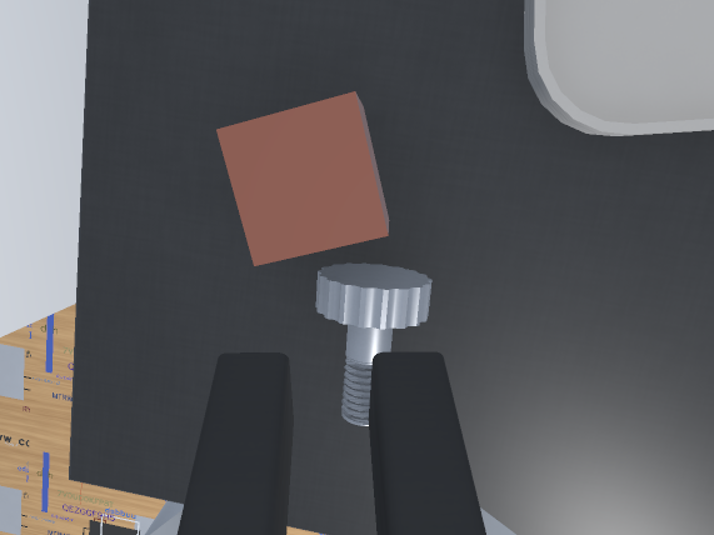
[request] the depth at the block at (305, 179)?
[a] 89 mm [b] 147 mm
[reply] [b] 147 mm
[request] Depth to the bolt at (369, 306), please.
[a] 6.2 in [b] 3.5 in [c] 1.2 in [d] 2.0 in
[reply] [a] 6.2 in
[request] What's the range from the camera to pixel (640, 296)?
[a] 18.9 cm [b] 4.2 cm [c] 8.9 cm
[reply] [a] 18.9 cm
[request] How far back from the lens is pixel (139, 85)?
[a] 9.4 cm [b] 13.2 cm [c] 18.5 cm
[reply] [c] 18.5 cm
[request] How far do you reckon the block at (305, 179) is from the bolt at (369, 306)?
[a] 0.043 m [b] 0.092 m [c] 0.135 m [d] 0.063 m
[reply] [a] 0.043 m
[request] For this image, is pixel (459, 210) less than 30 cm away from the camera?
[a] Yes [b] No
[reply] [a] Yes
